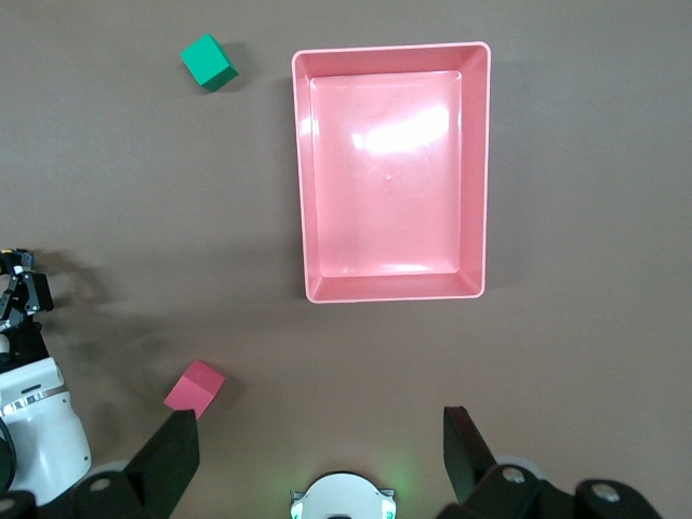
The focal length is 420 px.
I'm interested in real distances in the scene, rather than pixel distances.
- Say how far point (84, 101) is from point (623, 208). Answer in a sentence.
- The vector from point (84, 101) to point (623, 208) has a length of 82.6 cm.
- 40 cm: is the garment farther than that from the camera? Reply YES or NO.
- I can't spot any garment.
- Roughly how far is point (474, 289) from point (189, 25) in the actual scene? Tell me briefly.
- From point (474, 289) to point (189, 25) it is 54.8 cm.
- Is the pink tray more than 30 cm from where the picture was taken? Reply YES or NO.
- YES.
